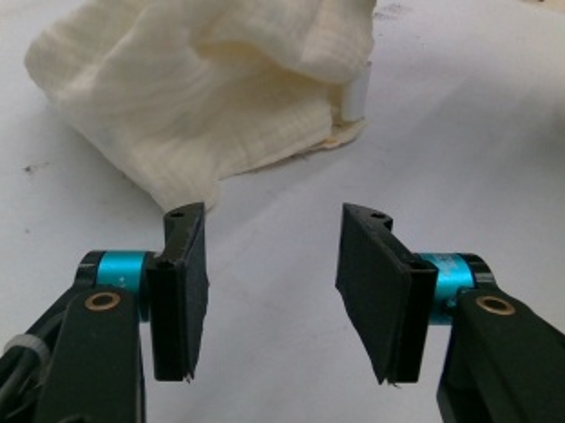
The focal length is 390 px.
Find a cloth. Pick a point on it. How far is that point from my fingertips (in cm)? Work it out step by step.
Where the fingertips would meet: pixel (269, 242), depth ≈ 11.4 cm
Cloth: pixel (214, 82), depth ≈ 19.4 cm
Forward = object depth - fingertip depth = 19.4 - 11.4 = 8.0 cm
Right of the fingertips ≈ -2.0 cm
Down from the fingertips ≈ -7.4 cm
Straight-line distance = √(forward² + right² + down²) = √(8.0² + (-2.0)² + (-7.4)²) = 11.1 cm
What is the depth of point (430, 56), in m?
0.325
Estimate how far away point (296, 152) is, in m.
0.231
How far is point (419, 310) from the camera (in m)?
0.073
